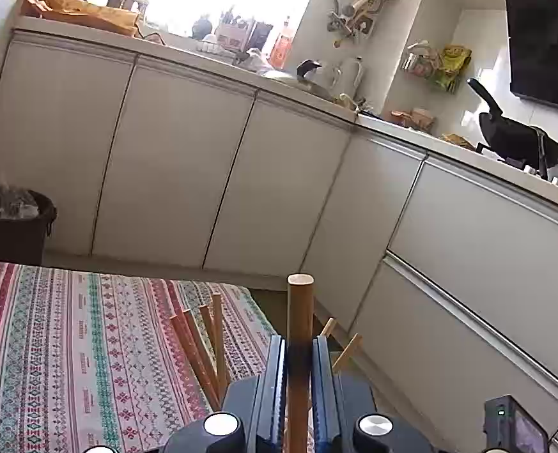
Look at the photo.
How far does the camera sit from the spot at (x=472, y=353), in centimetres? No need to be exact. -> 86 cm.
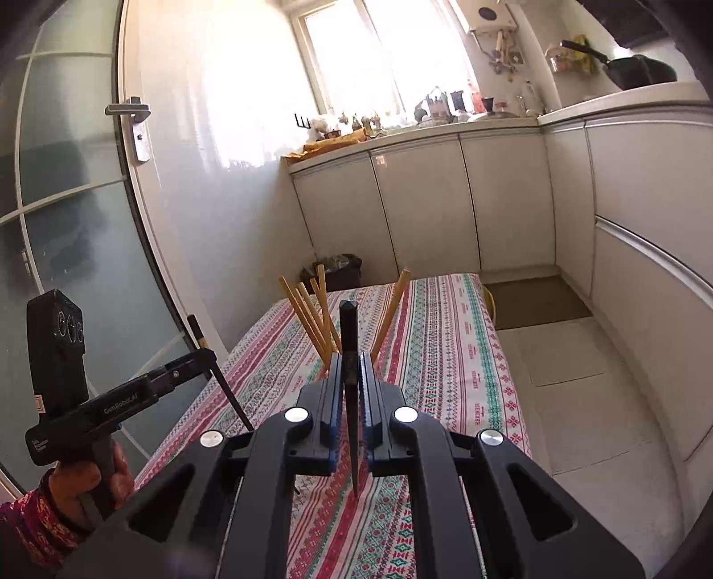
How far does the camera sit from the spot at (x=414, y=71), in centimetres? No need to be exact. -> 133 cm.
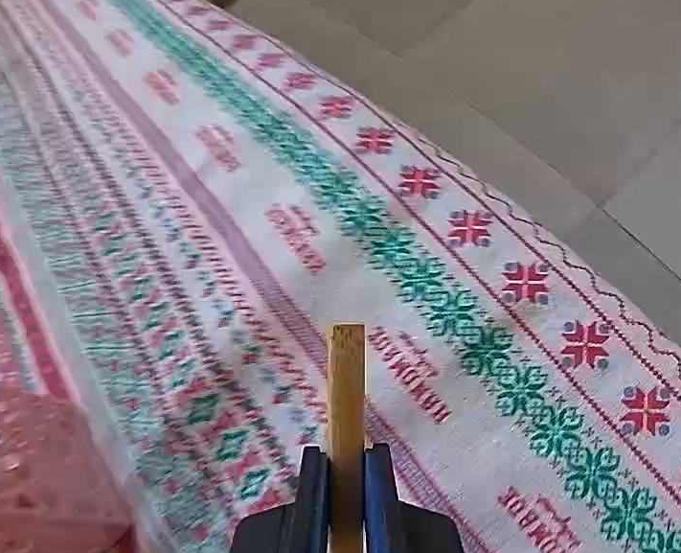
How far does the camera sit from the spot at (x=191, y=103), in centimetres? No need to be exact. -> 28 cm.
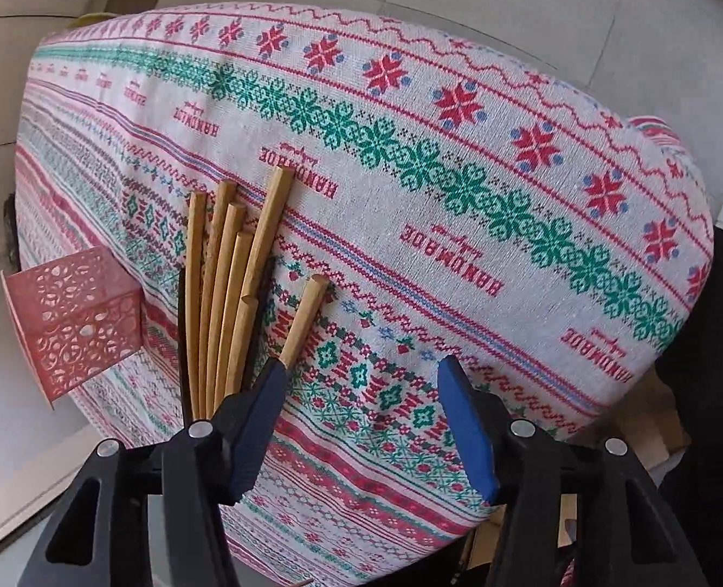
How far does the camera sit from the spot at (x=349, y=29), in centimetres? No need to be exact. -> 10 cm.
